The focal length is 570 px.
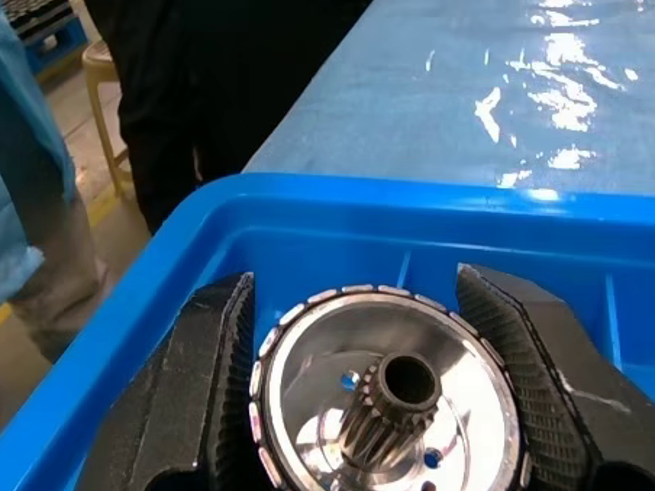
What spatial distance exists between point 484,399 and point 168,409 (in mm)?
41

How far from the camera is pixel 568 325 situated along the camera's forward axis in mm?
79

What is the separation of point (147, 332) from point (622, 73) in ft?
1.012

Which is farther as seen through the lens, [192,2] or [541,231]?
[192,2]

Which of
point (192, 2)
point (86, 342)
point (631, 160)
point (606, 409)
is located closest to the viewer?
point (606, 409)

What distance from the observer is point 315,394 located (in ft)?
0.260

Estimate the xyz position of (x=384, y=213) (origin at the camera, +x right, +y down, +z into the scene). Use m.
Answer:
(0.016, -0.009, 0.161)

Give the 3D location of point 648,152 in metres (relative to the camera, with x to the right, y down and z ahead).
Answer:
(0.145, -0.042, 0.265)

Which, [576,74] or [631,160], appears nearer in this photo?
[631,160]

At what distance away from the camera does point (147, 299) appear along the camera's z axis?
0.479 ft

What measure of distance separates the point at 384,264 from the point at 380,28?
0.323 m

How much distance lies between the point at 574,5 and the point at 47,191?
1.828ft

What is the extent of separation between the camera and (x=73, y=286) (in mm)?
760

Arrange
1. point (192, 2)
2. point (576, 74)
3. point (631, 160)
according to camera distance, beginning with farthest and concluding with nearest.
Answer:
point (192, 2), point (576, 74), point (631, 160)

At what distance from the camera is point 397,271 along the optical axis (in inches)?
6.55

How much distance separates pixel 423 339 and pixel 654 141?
0.241 m

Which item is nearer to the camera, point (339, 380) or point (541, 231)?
point (339, 380)

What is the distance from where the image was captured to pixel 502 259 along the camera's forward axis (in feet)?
0.519

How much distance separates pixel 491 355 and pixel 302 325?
2.7 cm

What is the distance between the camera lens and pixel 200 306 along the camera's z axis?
8.1 centimetres

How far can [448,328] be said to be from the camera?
8.4cm

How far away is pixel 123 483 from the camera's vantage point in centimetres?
5.9

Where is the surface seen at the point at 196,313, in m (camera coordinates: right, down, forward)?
(-0.019, 0.010, 0.080)
